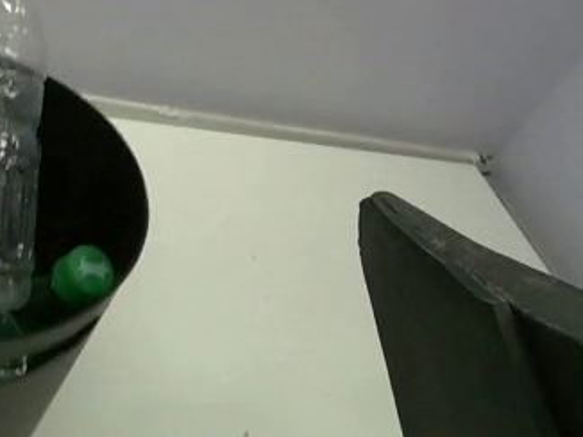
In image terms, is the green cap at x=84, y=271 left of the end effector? Yes.
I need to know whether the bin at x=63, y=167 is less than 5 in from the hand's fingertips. No.
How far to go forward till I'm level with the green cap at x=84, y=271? 9.0 cm or so.
